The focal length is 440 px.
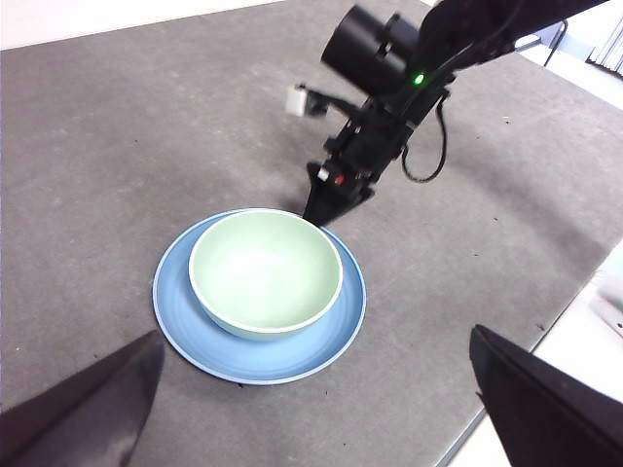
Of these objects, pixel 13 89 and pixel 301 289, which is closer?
pixel 301 289

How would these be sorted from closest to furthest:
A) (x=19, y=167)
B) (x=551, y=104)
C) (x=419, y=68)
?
(x=419, y=68) → (x=19, y=167) → (x=551, y=104)

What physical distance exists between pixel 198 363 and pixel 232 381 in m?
0.03

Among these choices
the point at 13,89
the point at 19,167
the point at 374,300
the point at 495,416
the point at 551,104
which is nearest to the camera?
the point at 495,416

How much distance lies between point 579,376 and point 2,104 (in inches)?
29.60

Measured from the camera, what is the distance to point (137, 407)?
4.26 inches

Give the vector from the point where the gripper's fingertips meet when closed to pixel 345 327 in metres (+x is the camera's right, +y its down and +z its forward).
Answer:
(0.024, 0.059, 0.297)

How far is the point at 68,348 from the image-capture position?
37.8 centimetres

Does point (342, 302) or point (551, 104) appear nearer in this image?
point (342, 302)

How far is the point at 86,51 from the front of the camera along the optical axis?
693 mm

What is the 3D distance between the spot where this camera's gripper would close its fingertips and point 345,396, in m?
0.29

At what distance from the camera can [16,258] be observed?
427 mm

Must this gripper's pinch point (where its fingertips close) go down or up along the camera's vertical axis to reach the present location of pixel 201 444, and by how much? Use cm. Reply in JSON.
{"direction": "down", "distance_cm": 13.4}

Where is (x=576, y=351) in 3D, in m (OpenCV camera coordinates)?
(0.269, 0.123, 0.463)

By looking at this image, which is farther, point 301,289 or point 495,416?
point 301,289

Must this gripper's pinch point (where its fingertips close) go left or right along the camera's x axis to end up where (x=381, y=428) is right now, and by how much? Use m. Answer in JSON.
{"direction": "right", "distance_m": 0.052}

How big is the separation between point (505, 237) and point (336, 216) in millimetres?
230

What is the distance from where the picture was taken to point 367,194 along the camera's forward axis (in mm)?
503

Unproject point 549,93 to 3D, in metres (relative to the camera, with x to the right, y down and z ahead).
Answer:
(0.448, -0.272, 0.863)

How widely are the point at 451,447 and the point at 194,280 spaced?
0.863ft

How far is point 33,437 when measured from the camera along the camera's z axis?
7.4 centimetres

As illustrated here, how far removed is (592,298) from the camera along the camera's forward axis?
51.9cm

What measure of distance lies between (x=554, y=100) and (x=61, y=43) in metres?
0.87

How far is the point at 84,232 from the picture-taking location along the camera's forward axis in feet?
1.51

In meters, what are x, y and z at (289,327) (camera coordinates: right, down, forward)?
(-0.025, 0.080, 0.379)

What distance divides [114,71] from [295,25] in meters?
0.38

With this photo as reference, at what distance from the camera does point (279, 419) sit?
1.204ft
